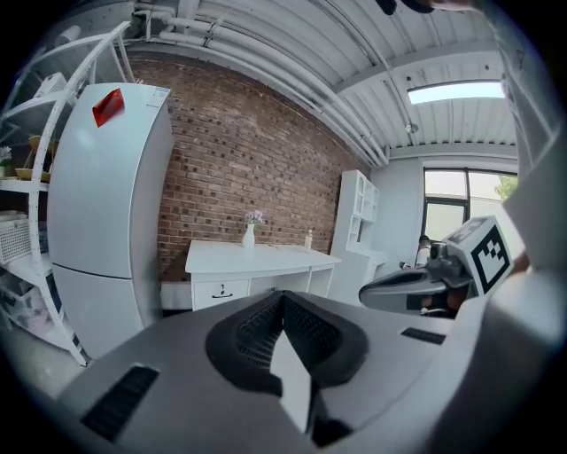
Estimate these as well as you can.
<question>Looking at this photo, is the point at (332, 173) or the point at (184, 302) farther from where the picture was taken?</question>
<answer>The point at (332, 173).</answer>
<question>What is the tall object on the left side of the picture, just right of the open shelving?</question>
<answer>It is a refrigerator with two doors.</answer>
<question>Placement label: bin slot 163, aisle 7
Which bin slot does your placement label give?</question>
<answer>The label gives bin slot 163.</answer>
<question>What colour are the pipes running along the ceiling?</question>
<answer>The pipes along the ceiling are white.</answer>
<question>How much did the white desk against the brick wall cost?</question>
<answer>I can't tell from the photo how much the desk cost.</answer>
